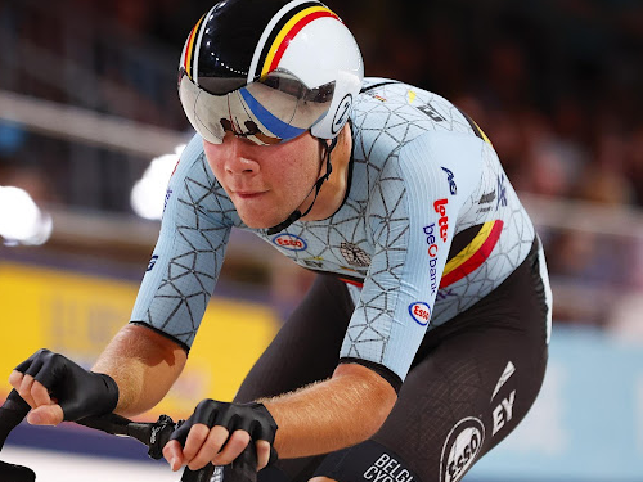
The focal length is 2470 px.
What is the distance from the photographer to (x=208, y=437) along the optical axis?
4240 millimetres

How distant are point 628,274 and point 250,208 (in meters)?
10.2

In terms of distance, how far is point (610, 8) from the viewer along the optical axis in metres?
27.5

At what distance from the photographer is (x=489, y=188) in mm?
5962

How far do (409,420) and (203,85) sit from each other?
1130 millimetres

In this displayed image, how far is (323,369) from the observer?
259 inches

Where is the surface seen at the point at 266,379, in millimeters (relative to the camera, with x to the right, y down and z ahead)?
(-145, 368, 6530)

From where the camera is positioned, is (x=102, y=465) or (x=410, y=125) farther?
(x=102, y=465)

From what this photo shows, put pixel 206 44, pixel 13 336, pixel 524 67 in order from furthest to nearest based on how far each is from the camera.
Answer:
pixel 524 67
pixel 13 336
pixel 206 44

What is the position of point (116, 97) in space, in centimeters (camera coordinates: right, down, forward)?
(-140, -98, 1683)

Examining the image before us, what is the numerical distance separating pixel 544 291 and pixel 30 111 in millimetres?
6329

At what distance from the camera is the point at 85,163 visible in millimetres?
12799

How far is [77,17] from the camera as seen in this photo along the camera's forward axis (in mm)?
17274

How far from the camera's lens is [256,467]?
435 cm

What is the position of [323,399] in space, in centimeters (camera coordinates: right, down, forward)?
(0, 31, 484)

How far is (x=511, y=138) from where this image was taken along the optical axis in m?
19.8

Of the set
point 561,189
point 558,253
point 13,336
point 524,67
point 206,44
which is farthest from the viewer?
point 524,67

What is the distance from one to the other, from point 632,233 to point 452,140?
31.5ft

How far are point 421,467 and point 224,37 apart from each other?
1192 mm

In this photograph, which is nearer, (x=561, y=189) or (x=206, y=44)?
(x=206, y=44)

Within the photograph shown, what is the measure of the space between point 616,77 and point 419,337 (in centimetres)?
2172

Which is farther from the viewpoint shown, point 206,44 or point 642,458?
point 642,458

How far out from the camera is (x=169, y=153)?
1304 cm
